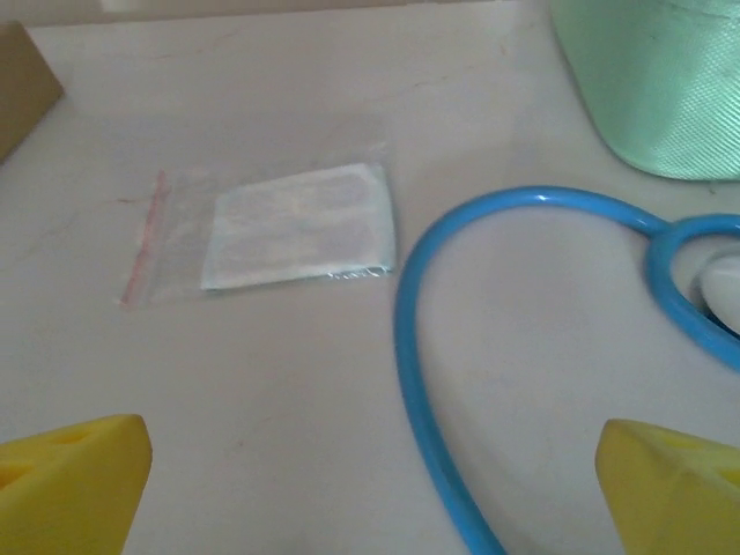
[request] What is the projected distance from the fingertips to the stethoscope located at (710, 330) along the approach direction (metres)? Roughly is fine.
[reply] 0.06 metres
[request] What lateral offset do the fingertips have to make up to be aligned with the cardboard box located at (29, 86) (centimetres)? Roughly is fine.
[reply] left: 23 centimetres
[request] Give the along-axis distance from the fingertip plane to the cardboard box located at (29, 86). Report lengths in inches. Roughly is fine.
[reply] 10 inches
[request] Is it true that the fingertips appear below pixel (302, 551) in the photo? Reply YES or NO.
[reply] NO
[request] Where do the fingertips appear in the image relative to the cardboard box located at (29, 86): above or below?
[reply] below
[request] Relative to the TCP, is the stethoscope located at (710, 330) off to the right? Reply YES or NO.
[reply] YES
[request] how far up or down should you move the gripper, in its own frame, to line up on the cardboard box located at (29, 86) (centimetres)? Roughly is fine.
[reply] up: 5 centimetres
